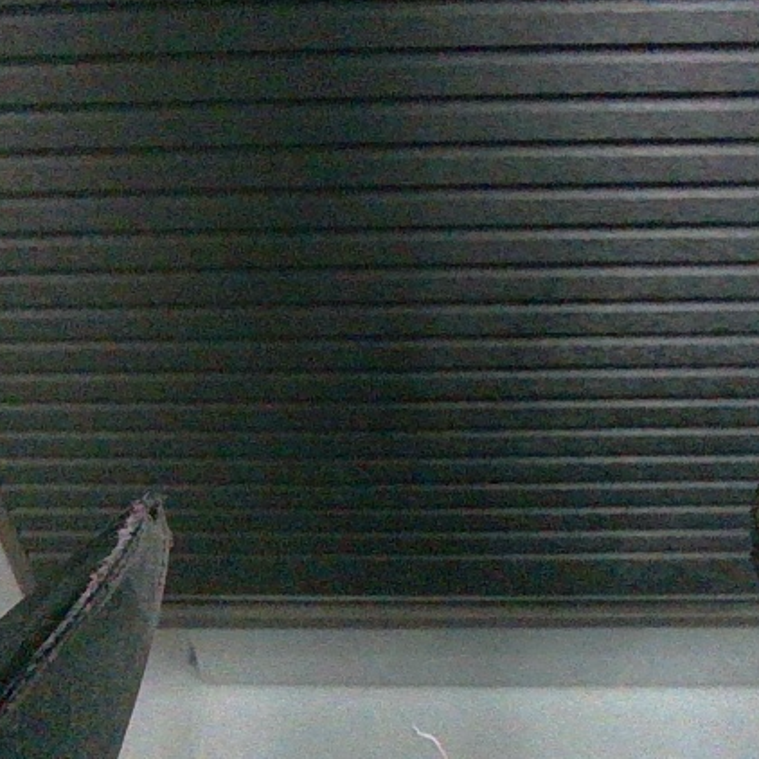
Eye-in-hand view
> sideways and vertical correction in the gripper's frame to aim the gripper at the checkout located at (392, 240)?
Move 5 mm left and 77 mm down.
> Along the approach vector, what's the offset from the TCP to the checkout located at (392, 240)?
Estimated 282 mm.
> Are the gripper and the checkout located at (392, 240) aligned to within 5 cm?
no
